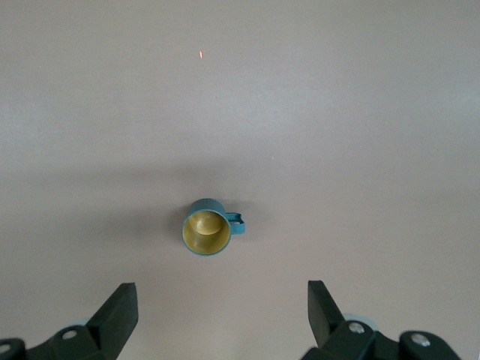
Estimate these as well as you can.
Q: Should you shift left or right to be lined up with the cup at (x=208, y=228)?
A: Left.
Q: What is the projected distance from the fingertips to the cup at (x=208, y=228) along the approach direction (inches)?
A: ~15.6 inches.
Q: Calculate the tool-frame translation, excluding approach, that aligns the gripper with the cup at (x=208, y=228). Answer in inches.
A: Left 2.0 inches; down 3.1 inches.
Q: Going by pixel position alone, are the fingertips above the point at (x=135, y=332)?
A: Yes.
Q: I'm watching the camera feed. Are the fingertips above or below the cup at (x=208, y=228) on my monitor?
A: Below.
